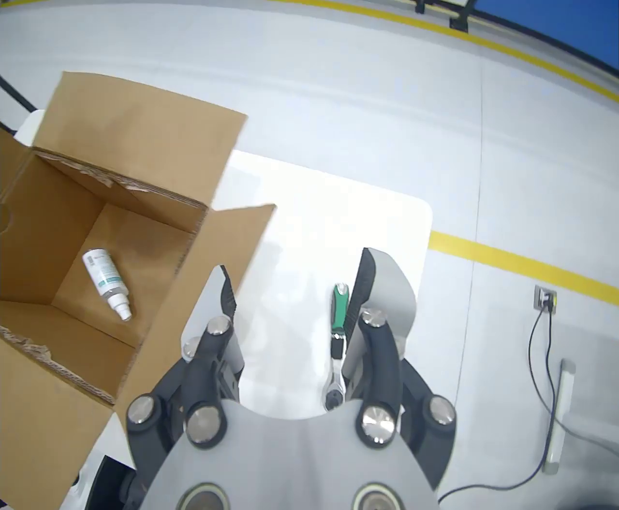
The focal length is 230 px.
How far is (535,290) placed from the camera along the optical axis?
1.000 metres

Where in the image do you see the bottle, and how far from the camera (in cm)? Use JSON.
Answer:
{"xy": [106, 285], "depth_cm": 36.2}

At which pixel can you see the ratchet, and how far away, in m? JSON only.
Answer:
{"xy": [338, 309], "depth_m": 0.373}

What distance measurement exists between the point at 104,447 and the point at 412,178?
1.379 metres

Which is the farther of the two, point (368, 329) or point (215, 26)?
point (215, 26)

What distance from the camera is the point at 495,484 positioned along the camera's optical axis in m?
0.789

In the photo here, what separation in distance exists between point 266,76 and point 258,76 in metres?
0.047

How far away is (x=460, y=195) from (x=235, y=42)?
5.524 feet

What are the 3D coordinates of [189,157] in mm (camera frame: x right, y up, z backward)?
(-139, 123, -274)

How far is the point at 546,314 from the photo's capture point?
3.189 feet

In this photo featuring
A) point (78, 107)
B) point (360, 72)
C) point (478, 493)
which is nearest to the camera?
point (78, 107)

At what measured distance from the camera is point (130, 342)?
377 millimetres

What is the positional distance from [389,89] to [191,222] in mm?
1532

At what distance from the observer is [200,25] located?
146.3cm

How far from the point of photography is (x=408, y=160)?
1.193 metres

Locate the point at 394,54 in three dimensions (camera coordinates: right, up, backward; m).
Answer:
(0.590, 1.335, -1.406)

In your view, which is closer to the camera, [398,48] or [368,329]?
[368,329]

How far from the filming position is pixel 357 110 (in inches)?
50.33

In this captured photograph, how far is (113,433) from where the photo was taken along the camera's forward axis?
13.96 inches
